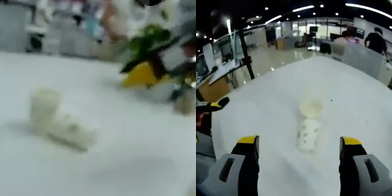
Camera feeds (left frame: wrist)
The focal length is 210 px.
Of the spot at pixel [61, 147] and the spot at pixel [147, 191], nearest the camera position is the spot at pixel [147, 191].
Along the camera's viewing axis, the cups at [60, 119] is 39 cm out.
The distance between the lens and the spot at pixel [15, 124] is 42 cm.
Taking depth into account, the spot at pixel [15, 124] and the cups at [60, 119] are 11 cm apart.
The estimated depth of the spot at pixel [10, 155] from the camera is 32 cm.
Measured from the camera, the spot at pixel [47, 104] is 39 cm away.
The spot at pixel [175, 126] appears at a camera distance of 65 cm.
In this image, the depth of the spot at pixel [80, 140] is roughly 39 cm.
